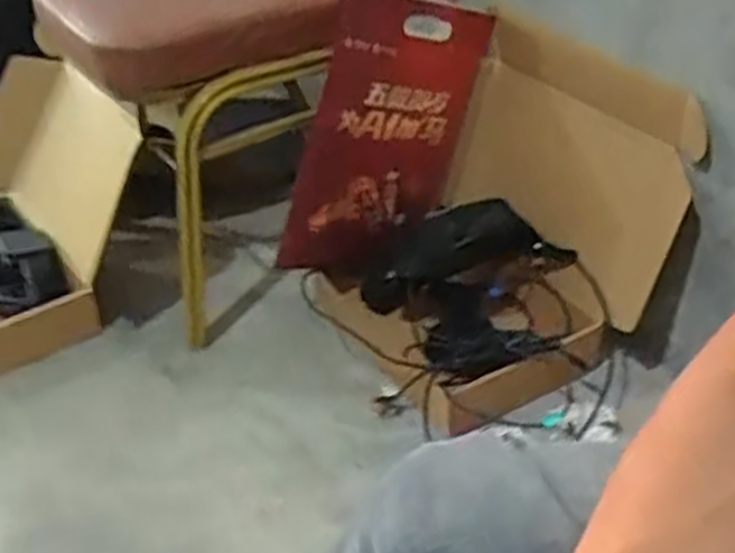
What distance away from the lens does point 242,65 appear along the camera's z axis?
1.022 m

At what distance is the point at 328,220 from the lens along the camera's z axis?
119.8cm

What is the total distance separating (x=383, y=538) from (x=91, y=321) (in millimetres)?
749

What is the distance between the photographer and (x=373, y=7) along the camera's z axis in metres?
1.095

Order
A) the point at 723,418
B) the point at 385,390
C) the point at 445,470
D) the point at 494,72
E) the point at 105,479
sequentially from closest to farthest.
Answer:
the point at 723,418 → the point at 445,470 → the point at 105,479 → the point at 385,390 → the point at 494,72

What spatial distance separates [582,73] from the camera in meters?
1.223

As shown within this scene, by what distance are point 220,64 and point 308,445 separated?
48.0 cm

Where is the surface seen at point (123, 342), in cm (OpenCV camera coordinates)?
(-32.7, 8.9, 119.4)

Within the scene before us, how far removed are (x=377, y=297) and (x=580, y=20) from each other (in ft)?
1.561

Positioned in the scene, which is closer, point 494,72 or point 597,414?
point 597,414

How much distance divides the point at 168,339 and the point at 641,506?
0.884 m

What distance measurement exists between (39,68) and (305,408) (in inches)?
22.29

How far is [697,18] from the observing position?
0.956 metres

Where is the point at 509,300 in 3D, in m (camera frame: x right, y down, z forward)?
(0.207, 0.034, 1.309)

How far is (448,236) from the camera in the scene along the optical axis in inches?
46.37

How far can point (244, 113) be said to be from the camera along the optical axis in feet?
3.675

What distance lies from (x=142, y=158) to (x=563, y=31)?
1.913ft

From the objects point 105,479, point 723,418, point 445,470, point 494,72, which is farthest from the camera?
point 494,72

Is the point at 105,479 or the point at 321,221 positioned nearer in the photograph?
the point at 105,479

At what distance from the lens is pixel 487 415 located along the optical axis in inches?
45.14

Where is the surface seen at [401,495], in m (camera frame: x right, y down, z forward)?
(0.022, 0.140, 0.572)

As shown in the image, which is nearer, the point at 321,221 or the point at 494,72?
the point at 321,221

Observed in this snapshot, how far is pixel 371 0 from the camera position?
1.094 m
